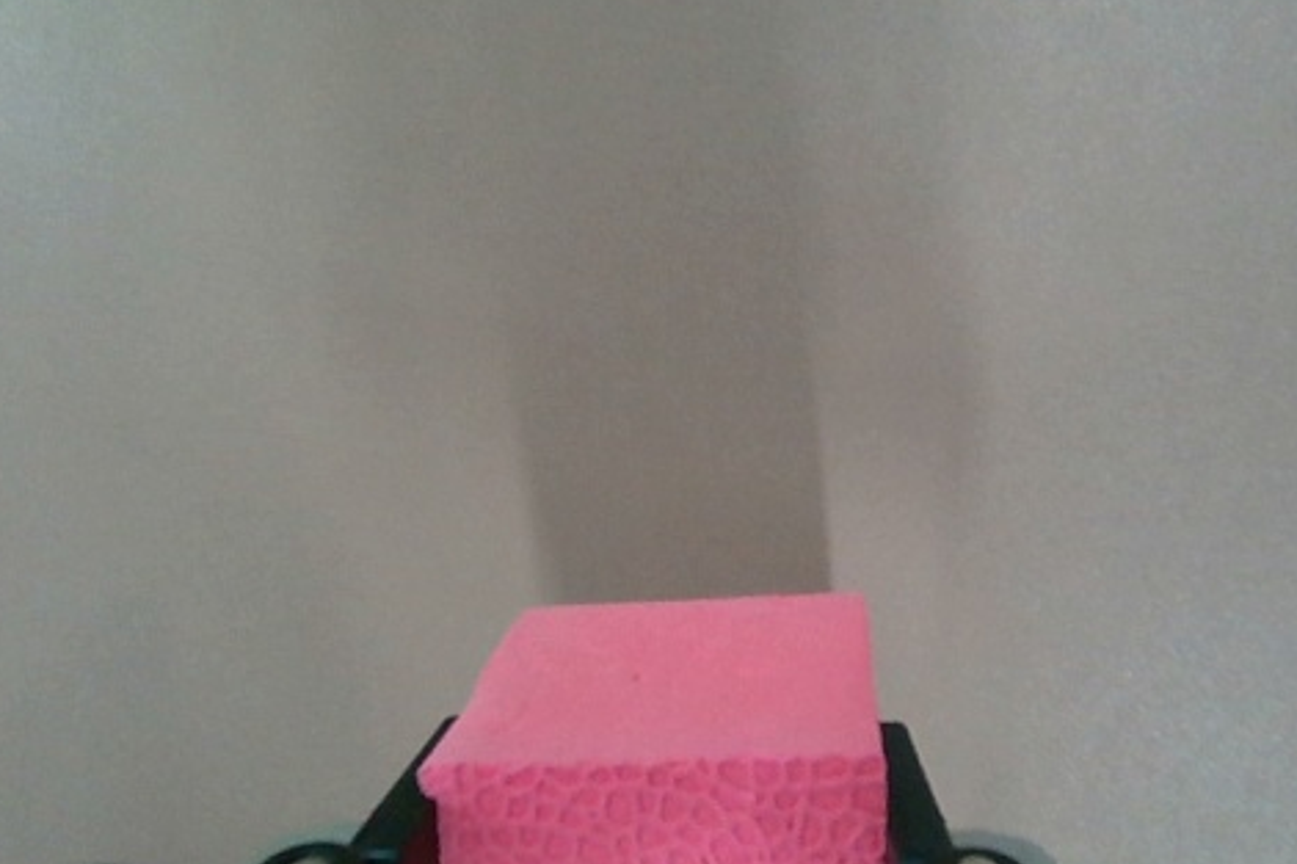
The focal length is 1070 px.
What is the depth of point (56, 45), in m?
0.27
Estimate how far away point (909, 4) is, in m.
0.23
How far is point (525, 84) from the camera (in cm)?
24.7
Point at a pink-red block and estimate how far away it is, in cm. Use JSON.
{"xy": [655, 782], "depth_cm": 12.6}
